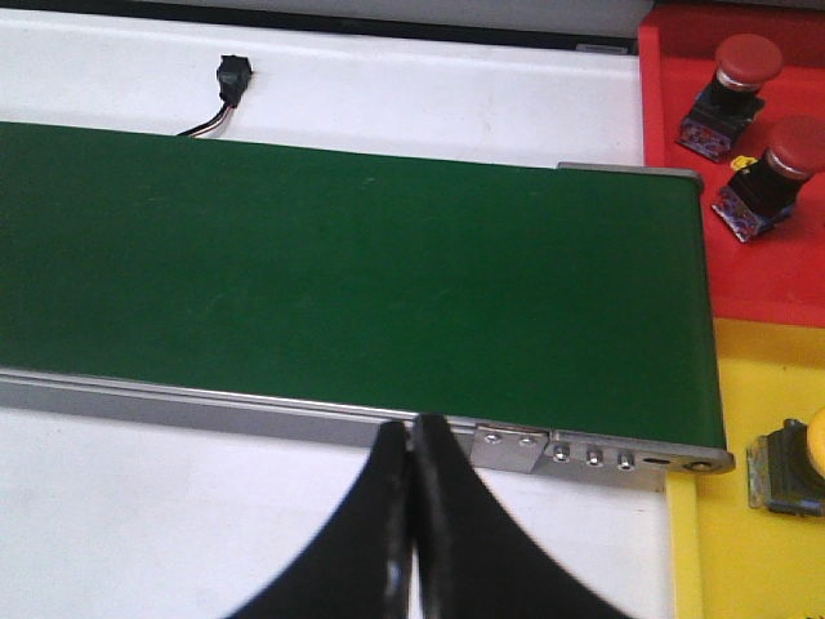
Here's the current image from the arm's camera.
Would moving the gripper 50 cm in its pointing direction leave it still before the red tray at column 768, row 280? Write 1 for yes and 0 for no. 0
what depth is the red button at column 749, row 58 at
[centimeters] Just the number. 37.8
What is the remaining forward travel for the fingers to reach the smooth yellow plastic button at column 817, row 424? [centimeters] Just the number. 14.4
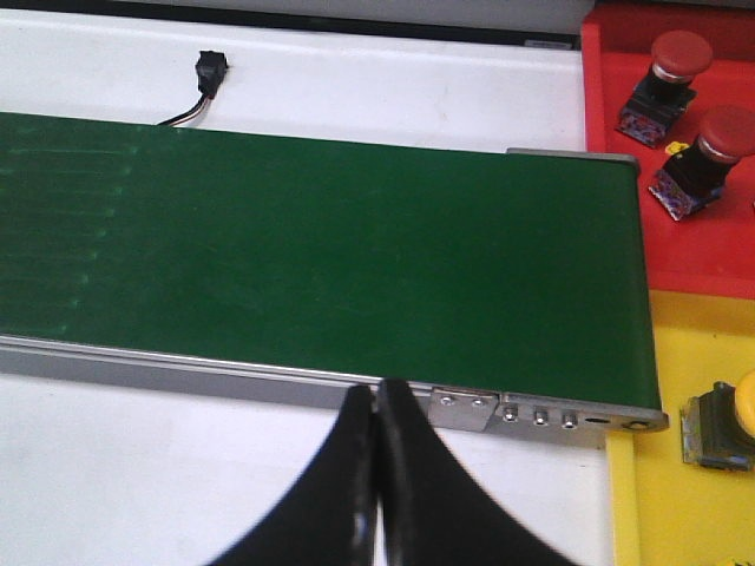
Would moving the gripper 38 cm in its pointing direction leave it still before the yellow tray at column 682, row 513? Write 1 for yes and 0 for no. 0
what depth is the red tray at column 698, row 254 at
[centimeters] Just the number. 39.5
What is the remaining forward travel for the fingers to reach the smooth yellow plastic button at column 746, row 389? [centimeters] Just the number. 14.3
